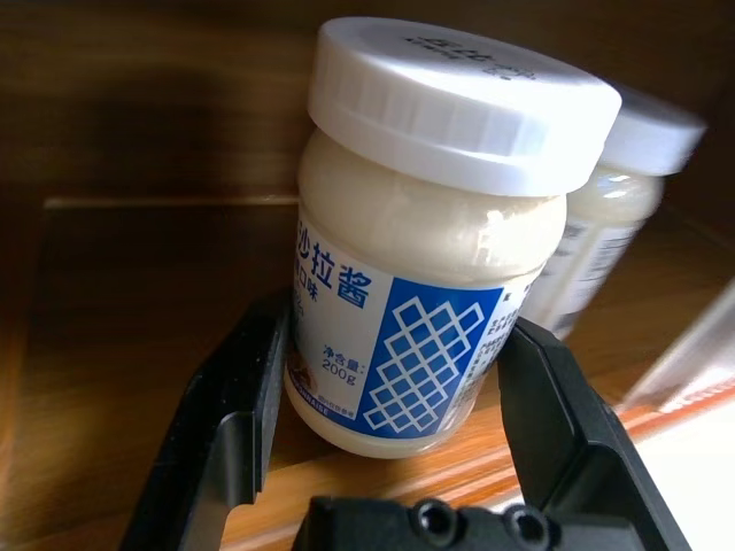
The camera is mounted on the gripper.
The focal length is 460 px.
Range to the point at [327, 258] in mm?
Approximately 80 mm
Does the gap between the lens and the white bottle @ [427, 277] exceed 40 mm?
Yes
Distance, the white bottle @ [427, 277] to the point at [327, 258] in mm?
Approximately 18 mm
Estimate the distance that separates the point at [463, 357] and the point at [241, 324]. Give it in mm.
Approximately 44 mm
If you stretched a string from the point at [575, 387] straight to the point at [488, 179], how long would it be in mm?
Approximately 42 mm
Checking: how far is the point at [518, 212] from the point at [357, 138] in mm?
Approximately 28 mm
